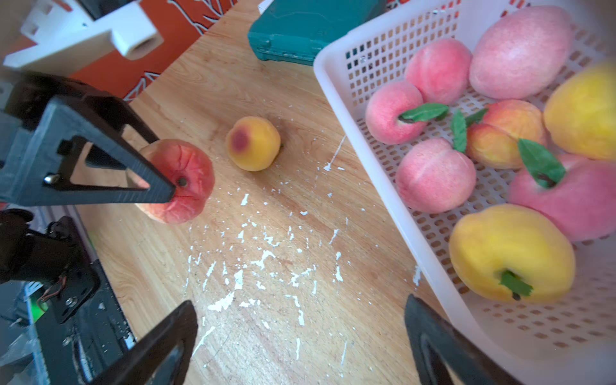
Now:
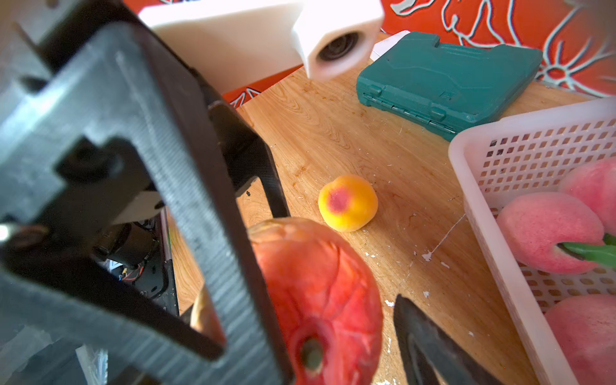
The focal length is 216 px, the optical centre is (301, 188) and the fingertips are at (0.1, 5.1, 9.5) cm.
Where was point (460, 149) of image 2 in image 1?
[321, 65]
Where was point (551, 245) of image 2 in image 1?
[394, 119]
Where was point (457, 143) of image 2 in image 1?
[317, 62]
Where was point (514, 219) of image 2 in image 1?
[370, 109]
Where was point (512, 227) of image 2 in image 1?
[370, 116]
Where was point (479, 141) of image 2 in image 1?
[335, 56]
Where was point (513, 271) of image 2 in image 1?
[364, 147]
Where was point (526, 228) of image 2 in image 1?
[377, 112]
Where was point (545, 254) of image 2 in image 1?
[393, 128]
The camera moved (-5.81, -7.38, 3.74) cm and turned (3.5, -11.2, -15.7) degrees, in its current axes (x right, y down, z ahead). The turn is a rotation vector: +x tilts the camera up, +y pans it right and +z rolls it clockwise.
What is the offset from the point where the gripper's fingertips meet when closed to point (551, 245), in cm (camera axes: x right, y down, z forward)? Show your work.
Match in image 1: (394, 119)
Lens distortion: small
Without the rotation = (394, 119) rotated by (-3.5, 11.2, 15.7) degrees = (463, 162)
Disparity in x = 463 - 551 = -88 px
Pixels from centre = 463 - 301 = 162 px
Depth = (focal length * move right - pixels from centre * move ahead) / disparity = (216 * (-5.81) - 162 * 3.74) / (-88) = (-1254.96 - 605.88) / (-88) = -1860.84 / (-88) = 21.1 cm
Right of the camera ~ 24.5 cm
Down from the camera ~ 5.2 cm
From the fingertips = (right, down, depth) - fingertips = (24.5, 5.2, 21.1) - (0.1, 5.1, 9.5) = (24.4, 0.1, 11.6) cm
Would closing now pinch that exact spot? no
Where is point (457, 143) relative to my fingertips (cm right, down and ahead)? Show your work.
Match in image 1: (317, 62)
Lens distortion: small
Without the rotation = (317, 62) rotated by (-3.5, 11.2, 15.7) degrees = (392, 88)
Disparity in x = 392 - 457 = -65 px
Pixels from centre = 392 - 301 = 91 px
Depth = (focal length * move right - pixels from centre * move ahead) / disparity = (216 * (-5.81) - 91 * 3.74) / (-65) = (-1254.96 - 340.34) / (-65) = -1595.3 / (-65) = 24.5 cm
Right of the camera ~ 17.7 cm
Down from the camera ~ -4.7 cm
From the fingertips = (right, down, depth) - fingertips = (17.7, -4.7, 24.5) - (0.1, 5.1, 9.5) = (17.6, -9.8, 15.0) cm
Would closing now pinch that exact spot? no
